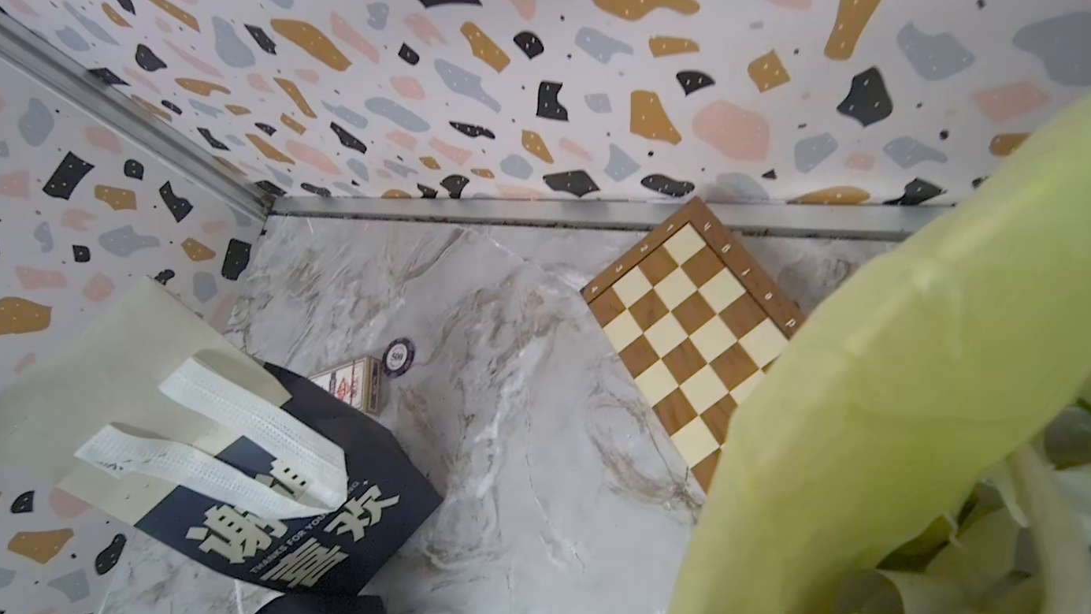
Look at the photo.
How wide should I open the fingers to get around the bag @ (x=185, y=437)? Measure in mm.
That'd be about 126 mm.
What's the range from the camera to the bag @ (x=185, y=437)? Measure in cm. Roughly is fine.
32 cm.
